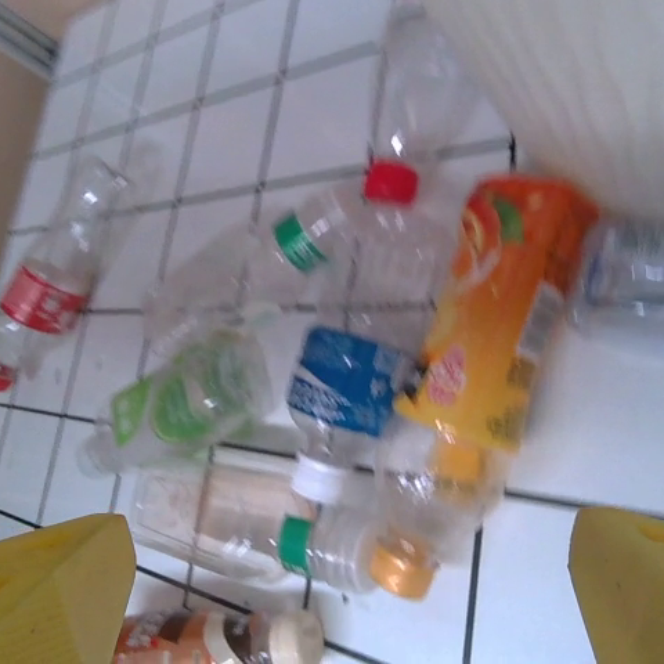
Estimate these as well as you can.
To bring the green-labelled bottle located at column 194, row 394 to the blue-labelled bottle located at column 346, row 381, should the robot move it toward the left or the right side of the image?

Right.

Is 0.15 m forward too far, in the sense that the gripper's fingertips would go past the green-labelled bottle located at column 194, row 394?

No.

